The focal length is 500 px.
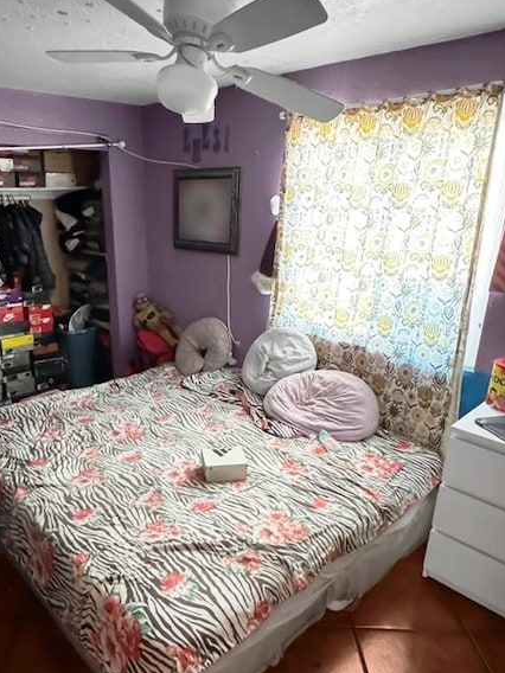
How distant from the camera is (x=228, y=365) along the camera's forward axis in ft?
11.2

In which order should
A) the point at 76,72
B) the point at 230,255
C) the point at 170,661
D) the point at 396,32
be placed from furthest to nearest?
1. the point at 230,255
2. the point at 76,72
3. the point at 396,32
4. the point at 170,661

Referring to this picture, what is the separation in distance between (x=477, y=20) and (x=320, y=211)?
100cm

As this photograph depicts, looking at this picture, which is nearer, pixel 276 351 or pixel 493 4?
pixel 493 4

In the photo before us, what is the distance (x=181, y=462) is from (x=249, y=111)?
2.14 m

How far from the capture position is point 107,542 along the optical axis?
1.68m

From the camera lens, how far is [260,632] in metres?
1.56

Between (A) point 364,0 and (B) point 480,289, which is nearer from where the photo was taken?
(A) point 364,0

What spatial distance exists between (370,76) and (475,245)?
3.26 feet

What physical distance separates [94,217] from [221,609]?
3.22m

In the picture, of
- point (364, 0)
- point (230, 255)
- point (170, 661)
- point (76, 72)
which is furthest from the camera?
point (230, 255)

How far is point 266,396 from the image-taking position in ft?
9.28

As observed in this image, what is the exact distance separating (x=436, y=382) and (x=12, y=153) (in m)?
3.13

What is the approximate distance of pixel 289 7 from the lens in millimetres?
1304

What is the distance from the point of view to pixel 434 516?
2171 millimetres

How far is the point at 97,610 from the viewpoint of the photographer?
1464 mm

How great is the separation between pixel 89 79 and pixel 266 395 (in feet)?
6.67

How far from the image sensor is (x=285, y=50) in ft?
7.91

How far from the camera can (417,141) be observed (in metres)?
2.46

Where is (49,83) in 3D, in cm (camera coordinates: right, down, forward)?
(-118, -144, 291)

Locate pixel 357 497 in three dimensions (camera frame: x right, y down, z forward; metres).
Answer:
(0.43, 0.67, 2.04)

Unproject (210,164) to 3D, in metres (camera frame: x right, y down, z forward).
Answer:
(-0.29, -1.12, 3.40)
